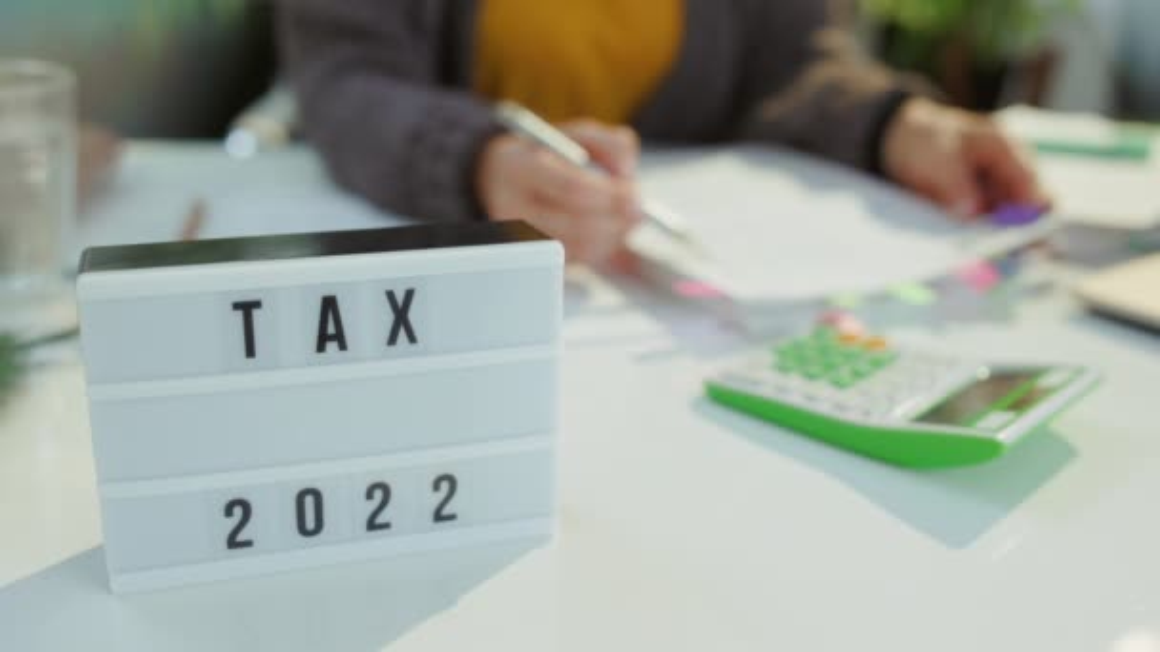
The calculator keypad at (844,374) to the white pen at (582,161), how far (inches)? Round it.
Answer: 8 inches
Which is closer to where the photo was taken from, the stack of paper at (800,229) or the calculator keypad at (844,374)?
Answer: The calculator keypad
